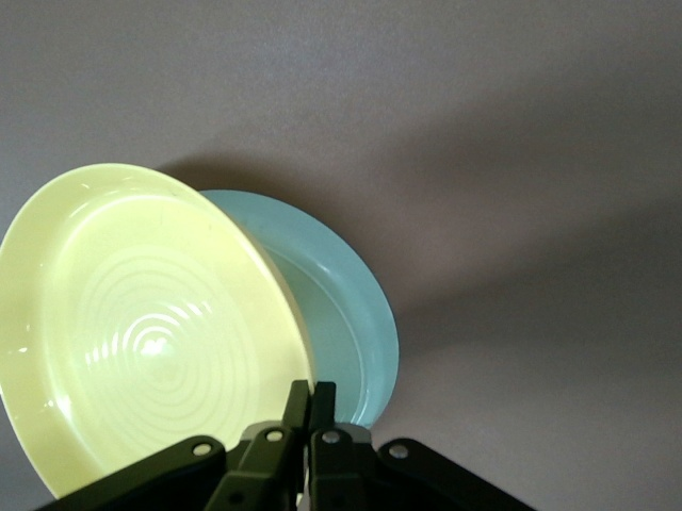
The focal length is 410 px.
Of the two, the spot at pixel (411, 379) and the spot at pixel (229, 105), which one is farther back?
spot at pixel (411, 379)
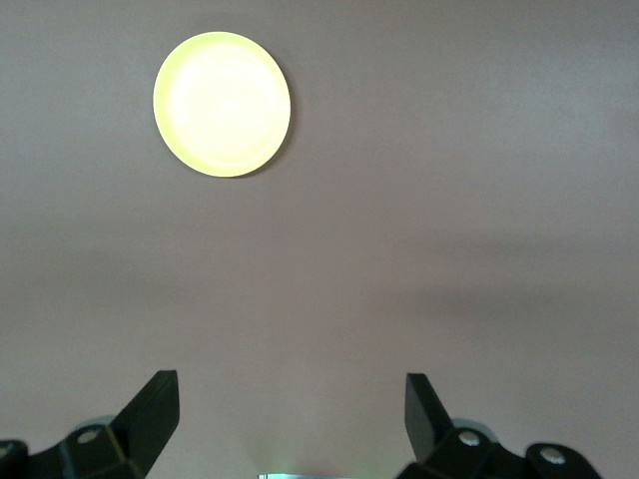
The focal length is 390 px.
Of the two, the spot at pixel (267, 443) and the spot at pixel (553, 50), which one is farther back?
spot at pixel (267, 443)
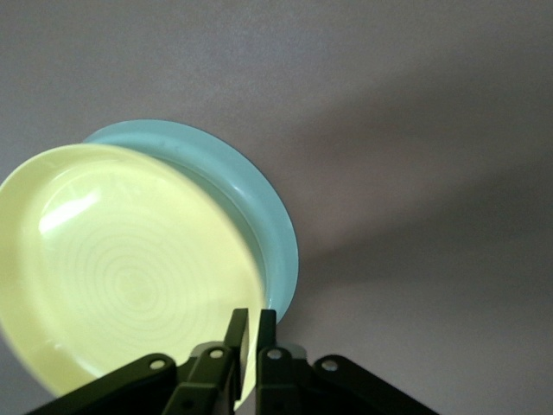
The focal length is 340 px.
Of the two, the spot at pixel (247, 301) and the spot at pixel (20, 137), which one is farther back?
spot at pixel (20, 137)
